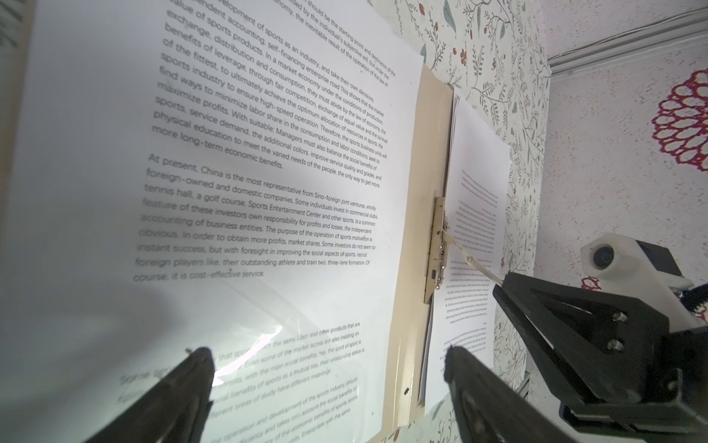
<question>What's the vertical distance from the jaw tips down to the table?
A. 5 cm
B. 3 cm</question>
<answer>A</answer>
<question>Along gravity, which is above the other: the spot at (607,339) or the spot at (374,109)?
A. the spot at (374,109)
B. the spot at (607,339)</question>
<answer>B</answer>
